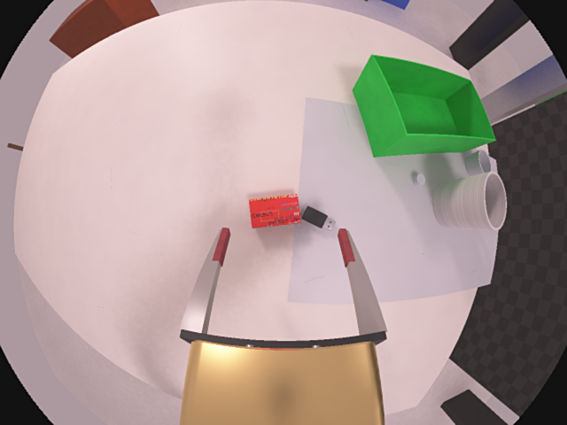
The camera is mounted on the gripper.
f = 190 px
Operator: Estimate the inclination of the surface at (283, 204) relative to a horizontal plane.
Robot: 0 degrees
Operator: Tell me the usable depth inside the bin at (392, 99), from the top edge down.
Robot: 8 cm
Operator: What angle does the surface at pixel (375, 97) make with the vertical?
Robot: 0 degrees
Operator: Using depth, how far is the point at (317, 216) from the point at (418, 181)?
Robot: 15 cm
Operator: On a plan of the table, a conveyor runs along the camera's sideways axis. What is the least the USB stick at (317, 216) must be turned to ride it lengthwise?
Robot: 26 degrees
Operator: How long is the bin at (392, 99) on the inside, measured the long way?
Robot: 20 cm
